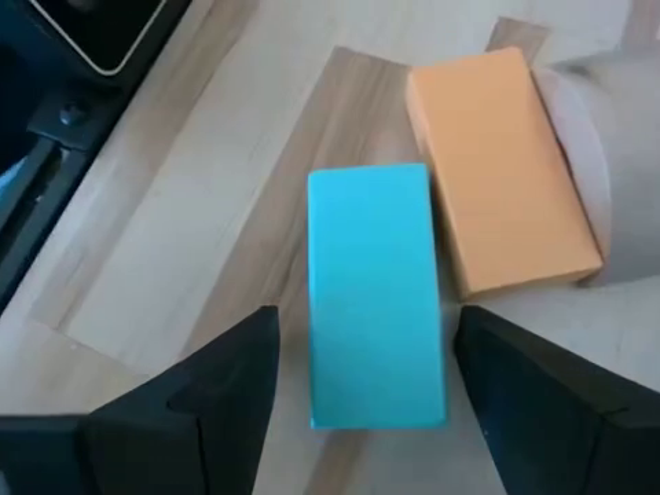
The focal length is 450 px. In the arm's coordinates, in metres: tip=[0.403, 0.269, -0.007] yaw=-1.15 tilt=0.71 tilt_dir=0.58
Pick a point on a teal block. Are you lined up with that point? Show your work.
Teal block: at (374, 301)
Going straight down, the gripper lands at: (372, 326)
Gap right in the image ≈ 0.001 m
Gap up in the image ≈ 0.001 m
Image right, in the arm's axes = (cos(yaw), sin(yaw)) = (cos(-1.15), sin(-1.15)) = (0.408, -0.913)
Image up, in the arm's axes = (-sin(yaw), cos(yaw)) = (0.913, 0.408)
Move = gap right × image right + gap up × image up = 0.001 × (0.408, -0.913) + 0.001 × (0.913, 0.408) = (0.001, -0.001) m
New position = tip + move = (0.403, 0.269) + (0.001, -0.001) = (0.404, 0.268) m
Length of the move = √(0.001² + (-0.001)²) = 0.001 m
Lined up (within 0.02 m)? 0.001 < 0.02, so yes
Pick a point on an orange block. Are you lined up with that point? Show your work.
Orange block: at (512, 213)
Going straight down, the gripper lands at: (372, 326)
Gap right in the image ≈ 0.030 m
Gap up in the image ≈ 0.017 m
Image right, in the arm's axes = (cos(yaw), sin(yaw)) = (cos(-1.15), sin(-1.15)) = (0.408, -0.913)
Image up, in the arm's axes = (-sin(yaw), cos(yaw)) = (0.913, 0.408)
Move = gap right × image right + gap up × image up = 0.030 × (0.408, -0.913) + 0.017 × (0.913, 0.408) = (0.028, -0.020) m
New position = tip + move = (0.403, 0.269) + (0.028, -0.020) = (0.431, 0.249) m
Length of the move = √(0.028² + (-0.020)²) = 0.034 m
Lined up (within 0.02 m)? 0.034 ≥ 0.02, so no
